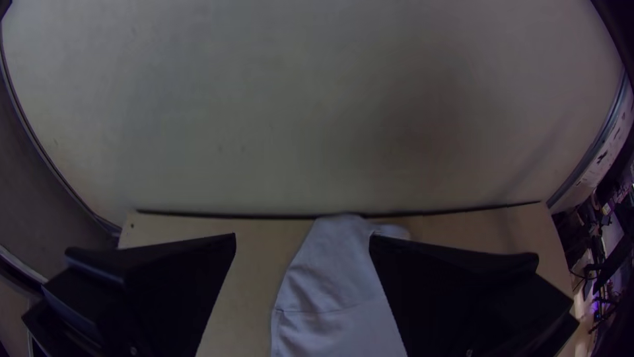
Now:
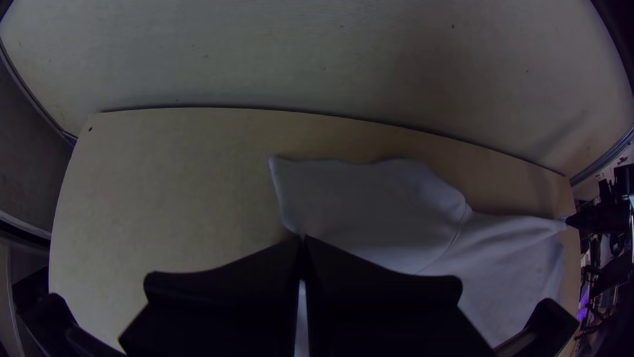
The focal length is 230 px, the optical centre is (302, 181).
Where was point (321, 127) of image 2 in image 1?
[306, 228]
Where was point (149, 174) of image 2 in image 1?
hidden
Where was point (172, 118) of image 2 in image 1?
[201, 224]
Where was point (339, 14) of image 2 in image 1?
[309, 159]
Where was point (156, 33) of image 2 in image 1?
[185, 168]
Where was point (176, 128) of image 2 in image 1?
[206, 233]
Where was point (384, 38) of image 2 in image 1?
[342, 167]
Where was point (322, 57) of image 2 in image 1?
[302, 184]
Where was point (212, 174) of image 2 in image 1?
[237, 266]
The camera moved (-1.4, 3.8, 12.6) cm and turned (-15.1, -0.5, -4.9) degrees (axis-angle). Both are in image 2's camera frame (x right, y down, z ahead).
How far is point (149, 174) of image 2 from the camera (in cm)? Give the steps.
In image 1: hidden, so can't triangulate
Estimated depth ≈ 19.8 cm
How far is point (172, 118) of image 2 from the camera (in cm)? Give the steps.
In image 1: (201, 224)
Lens distortion: too large to triangulate
Estimated depth ≈ 22.7 cm
